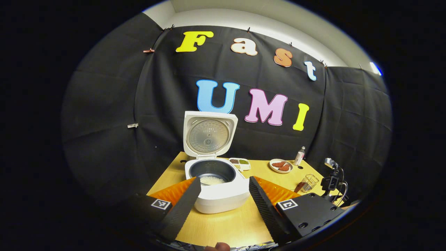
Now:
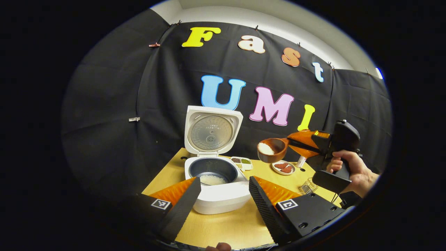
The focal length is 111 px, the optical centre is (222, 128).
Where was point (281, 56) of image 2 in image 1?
[273, 57]
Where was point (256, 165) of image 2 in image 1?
[254, 165]
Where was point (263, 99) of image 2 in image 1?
[258, 101]
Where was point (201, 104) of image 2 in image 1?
[197, 108]
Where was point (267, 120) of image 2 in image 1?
[262, 120]
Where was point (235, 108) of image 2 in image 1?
[231, 111]
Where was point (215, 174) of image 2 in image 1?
[214, 175]
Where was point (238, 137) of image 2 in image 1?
[234, 139]
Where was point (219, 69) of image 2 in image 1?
[213, 73]
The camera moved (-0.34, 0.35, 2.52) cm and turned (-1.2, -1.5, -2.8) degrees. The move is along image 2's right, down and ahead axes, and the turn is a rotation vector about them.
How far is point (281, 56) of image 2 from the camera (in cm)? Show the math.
In image 1: (273, 57)
Lens distortion: too large to triangulate
Depth by eye ≈ 67.9 cm
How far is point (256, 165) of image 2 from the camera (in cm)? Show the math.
In image 1: (254, 165)
Lens distortion: too large to triangulate
Depth by eye ≈ 75.7 cm
